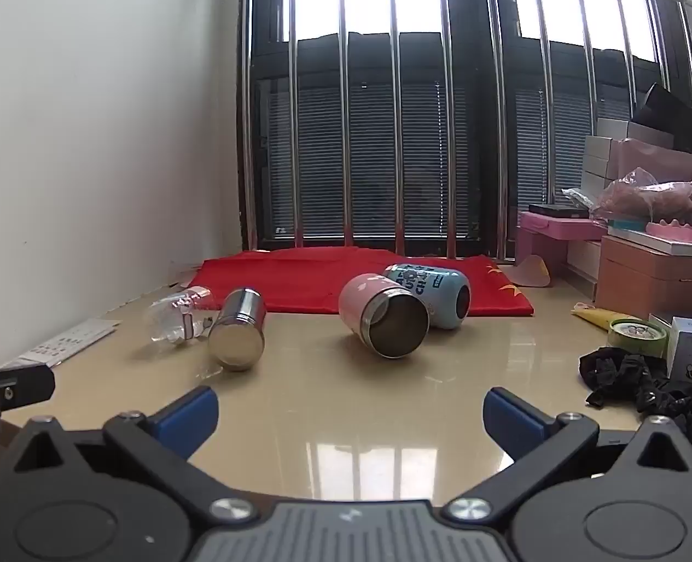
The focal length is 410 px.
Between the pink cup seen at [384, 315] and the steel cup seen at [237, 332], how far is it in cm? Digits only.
16.2
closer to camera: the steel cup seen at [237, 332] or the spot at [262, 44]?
steel cup seen at [237, 332]
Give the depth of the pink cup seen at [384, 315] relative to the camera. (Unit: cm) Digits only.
44.8
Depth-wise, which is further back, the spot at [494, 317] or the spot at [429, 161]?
spot at [429, 161]
